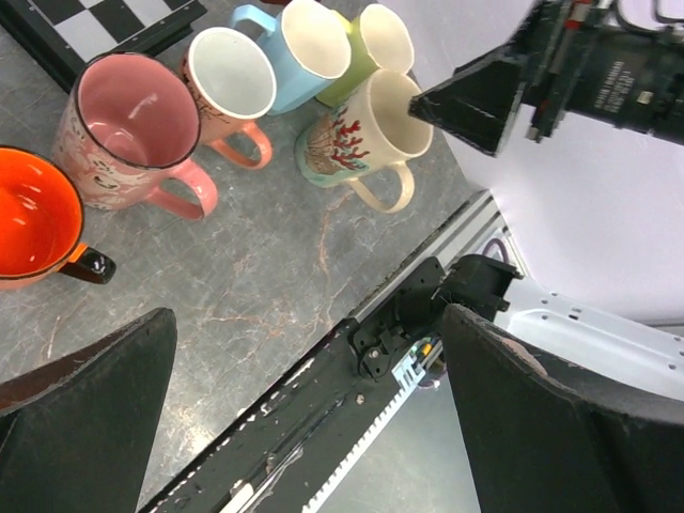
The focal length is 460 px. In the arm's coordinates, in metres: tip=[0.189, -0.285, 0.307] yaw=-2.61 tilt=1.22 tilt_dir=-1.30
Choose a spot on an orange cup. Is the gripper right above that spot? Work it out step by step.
Orange cup: at (1, 218)
Spot straight below the gripper: (104, 354)
Gap right in the image ≈ -0.087 m
Gap up in the image ≈ 0.099 m
Image right, in the arm's axes = (cos(yaw), sin(yaw)) = (cos(-2.61), sin(-2.61)) = (-0.862, -0.507)
Image up, in the arm's axes = (-sin(yaw), cos(yaw)) = (0.507, -0.862)
Move = gap right * image right + gap up * image up = -0.087 * (-0.862, -0.507) + 0.099 * (0.507, -0.862) = (0.125, -0.041) m
Target = tip + move = (0.189, -0.285) + (0.125, -0.041) = (0.314, -0.326) m
Distance to move = sqrt(0.125^2 + (-0.041)^2) = 0.132 m
Lined up (within 0.02 m)? 0.132 >= 0.02, so no
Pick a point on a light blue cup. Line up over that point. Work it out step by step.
Light blue cup: at (304, 42)
Spot straight below the gripper: (104, 354)
Gap right in the image ≈ 0.126 m
Gap up in the image ≈ 0.290 m
Image right, in the arm's axes = (cos(yaw), sin(yaw)) = (cos(-2.61), sin(-2.61)) = (-0.862, -0.507)
Image up, in the arm's axes = (-sin(yaw), cos(yaw)) = (0.507, -0.862)
Move = gap right * image right + gap up * image up = 0.126 * (-0.862, -0.507) + 0.290 * (0.507, -0.862) = (0.038, -0.314) m
Target = tip + move = (0.189, -0.285) + (0.038, -0.314) = (0.227, -0.599) m
Distance to move = sqrt(0.038^2 + (-0.314)^2) = 0.316 m
Lined up before moving (within 0.02 m)? 0.316 >= 0.02, so no
